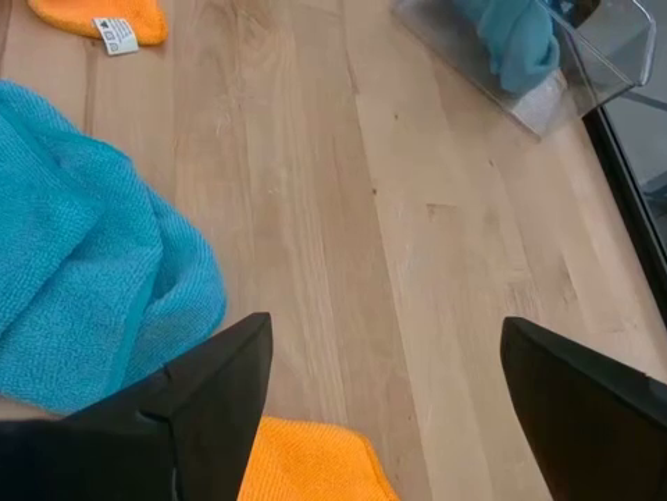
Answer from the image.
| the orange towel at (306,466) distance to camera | 223 mm. |
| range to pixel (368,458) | 248 mm. |
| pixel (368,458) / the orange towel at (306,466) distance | 42 mm. |
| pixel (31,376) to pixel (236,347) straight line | 167 mm. |
